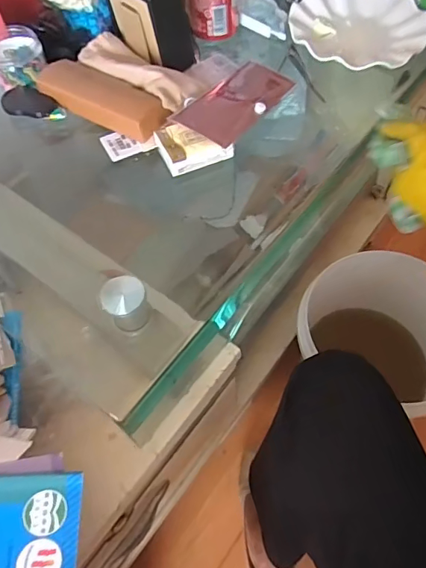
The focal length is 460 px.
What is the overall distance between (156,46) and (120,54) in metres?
0.05

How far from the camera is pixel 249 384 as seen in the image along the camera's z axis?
79.7cm

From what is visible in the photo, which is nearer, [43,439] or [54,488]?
[54,488]

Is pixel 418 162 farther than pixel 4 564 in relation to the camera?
Yes

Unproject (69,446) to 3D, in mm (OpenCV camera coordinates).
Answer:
(-152, 173, 493)

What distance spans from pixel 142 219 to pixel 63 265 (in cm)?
30.5

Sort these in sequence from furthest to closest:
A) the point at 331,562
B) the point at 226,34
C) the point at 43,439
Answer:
1. the point at 226,34
2. the point at 43,439
3. the point at 331,562

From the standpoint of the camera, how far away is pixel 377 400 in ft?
1.51

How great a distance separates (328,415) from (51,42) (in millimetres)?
559

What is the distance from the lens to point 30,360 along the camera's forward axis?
20.39 inches

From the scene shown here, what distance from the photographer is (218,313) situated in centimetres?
48.7

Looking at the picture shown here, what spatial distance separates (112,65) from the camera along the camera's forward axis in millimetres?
549

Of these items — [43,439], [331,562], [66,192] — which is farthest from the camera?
[66,192]

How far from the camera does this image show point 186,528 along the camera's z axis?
0.78 metres

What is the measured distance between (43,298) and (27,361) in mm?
72

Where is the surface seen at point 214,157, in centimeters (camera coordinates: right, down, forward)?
(0.2, -13.9, 49.9)

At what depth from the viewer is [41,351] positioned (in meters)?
0.52

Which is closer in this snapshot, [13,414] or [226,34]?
[13,414]

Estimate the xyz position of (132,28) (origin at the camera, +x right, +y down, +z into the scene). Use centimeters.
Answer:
(-10.0, -31.7, 56.9)

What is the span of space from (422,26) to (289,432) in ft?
1.78

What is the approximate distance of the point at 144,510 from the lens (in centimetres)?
59.3

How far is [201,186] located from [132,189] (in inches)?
4.98

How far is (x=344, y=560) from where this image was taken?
430mm
